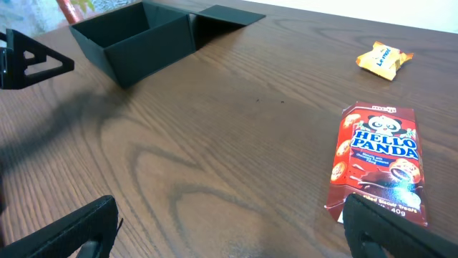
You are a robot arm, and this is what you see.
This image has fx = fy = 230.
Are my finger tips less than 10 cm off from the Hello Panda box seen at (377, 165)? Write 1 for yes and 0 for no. 0
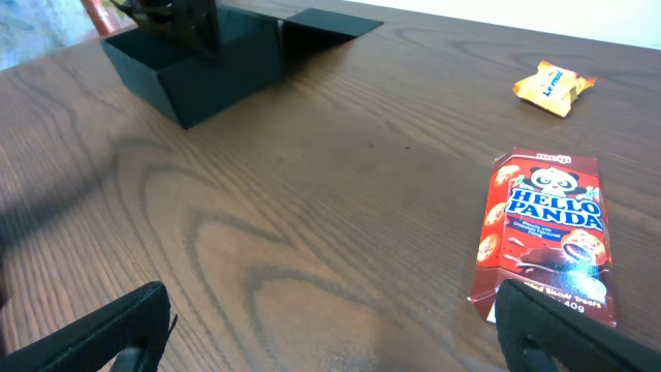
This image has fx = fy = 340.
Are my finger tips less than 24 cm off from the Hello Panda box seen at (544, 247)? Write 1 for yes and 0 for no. 1
